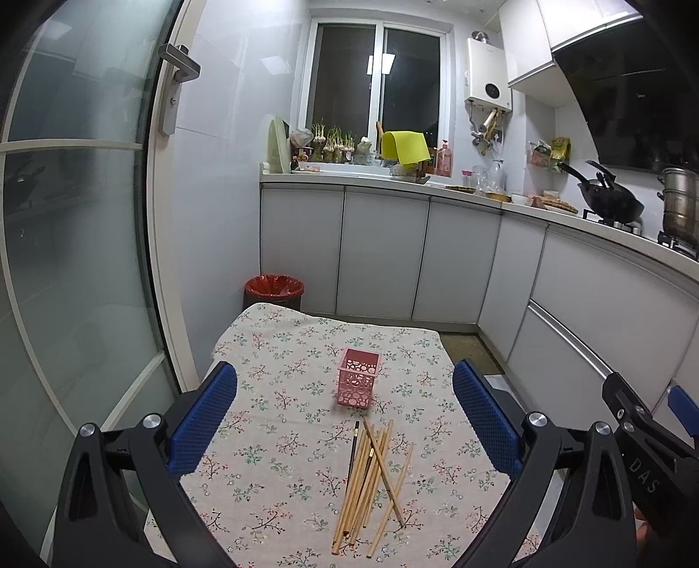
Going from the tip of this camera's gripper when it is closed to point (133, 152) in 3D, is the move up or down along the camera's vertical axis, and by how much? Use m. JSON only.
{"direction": "up", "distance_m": 0.236}

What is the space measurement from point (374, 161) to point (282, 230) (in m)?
0.860

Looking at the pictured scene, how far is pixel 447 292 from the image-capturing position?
131.7 cm

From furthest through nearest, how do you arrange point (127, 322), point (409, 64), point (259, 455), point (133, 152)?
point (409, 64) > point (259, 455) > point (127, 322) > point (133, 152)

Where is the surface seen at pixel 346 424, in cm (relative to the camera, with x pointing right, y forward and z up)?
(0.2, 46.9, -25.9)

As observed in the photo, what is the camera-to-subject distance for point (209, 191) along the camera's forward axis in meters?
0.709

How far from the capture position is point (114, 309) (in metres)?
0.284

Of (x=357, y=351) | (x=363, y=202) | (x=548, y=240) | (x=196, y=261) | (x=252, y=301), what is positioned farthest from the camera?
(x=363, y=202)

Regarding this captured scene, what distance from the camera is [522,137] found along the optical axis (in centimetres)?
121.0

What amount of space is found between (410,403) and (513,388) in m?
0.772

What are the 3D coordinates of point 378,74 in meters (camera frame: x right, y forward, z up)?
(0.234, 1.466, 1.536)

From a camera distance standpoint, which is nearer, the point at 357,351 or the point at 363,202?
the point at 357,351

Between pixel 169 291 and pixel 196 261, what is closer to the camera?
pixel 169 291

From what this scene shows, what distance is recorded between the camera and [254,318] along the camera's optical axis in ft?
2.437

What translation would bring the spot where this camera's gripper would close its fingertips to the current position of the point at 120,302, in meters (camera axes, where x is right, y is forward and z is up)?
(-0.335, 0.168, 0.015)

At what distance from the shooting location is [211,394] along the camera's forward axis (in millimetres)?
86

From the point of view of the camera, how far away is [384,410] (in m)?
0.510

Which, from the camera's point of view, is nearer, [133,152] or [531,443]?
[531,443]

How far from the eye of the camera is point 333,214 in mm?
1195

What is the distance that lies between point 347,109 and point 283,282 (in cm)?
130.4

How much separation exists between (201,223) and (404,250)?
89.1 centimetres

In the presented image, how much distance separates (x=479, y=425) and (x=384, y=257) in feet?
3.940

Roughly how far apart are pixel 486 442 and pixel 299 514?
36.0 centimetres

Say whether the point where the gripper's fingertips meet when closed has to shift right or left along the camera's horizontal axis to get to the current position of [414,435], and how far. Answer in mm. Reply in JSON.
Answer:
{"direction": "right", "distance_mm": 131}

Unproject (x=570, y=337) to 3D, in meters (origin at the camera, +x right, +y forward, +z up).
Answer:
(0.742, 0.647, -0.161)

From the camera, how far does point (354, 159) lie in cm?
163.5

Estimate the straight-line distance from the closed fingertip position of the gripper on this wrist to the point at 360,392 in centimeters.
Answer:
40.3
